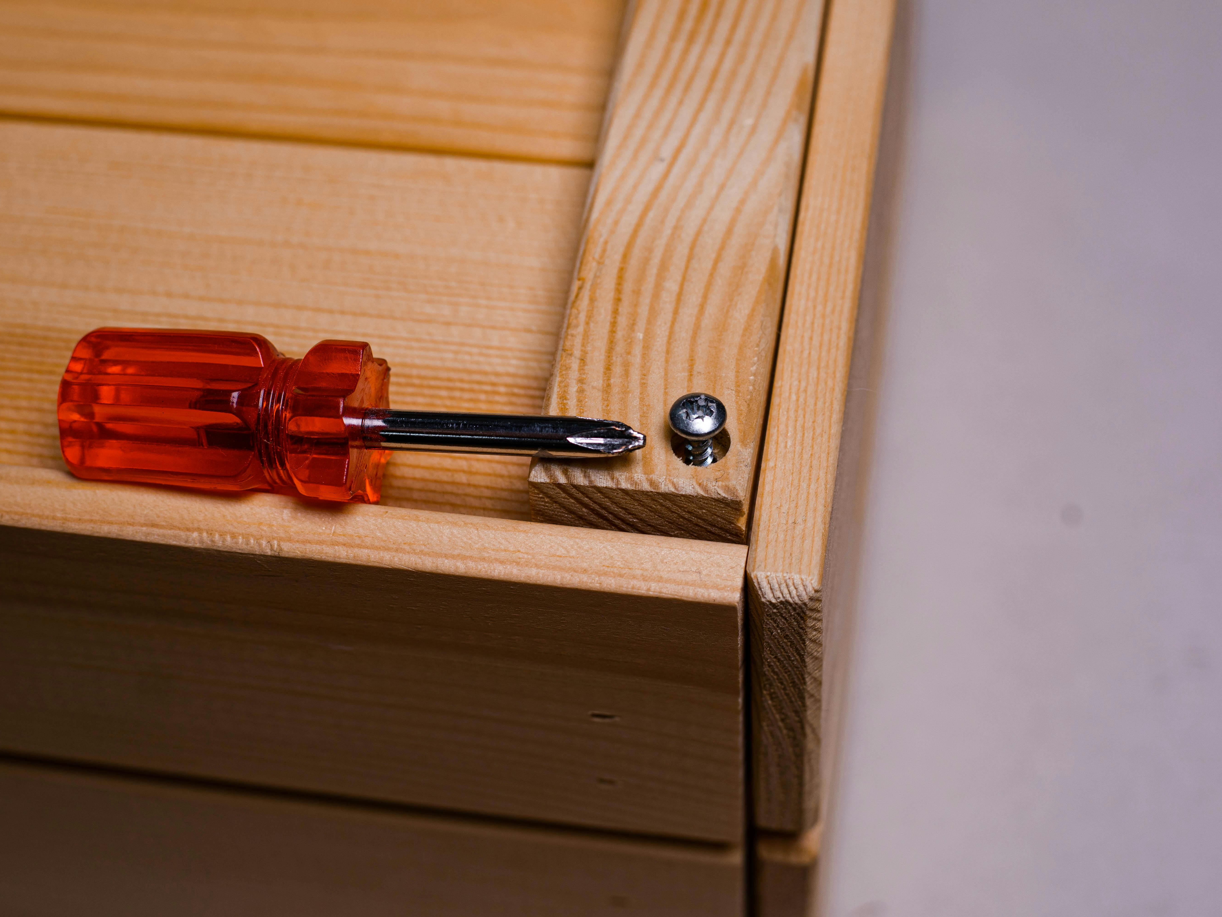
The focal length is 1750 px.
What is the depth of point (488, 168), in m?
0.340
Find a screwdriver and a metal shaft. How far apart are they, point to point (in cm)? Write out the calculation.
Screwdriver: at (271, 414), depth ≈ 27.4 cm
Metal shaft: at (498, 434), depth ≈ 26.9 cm
Offset in the image plane ≈ 3.6 cm
Depth offset = 27.4 - 26.9 = 0.5 cm
Distance = sqrt(offset in the image plane^2 + depth offset^2) = sqrt(3.6^2 + 0.5^2) = 3.6 cm
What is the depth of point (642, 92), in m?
0.323
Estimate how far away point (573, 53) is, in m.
0.355
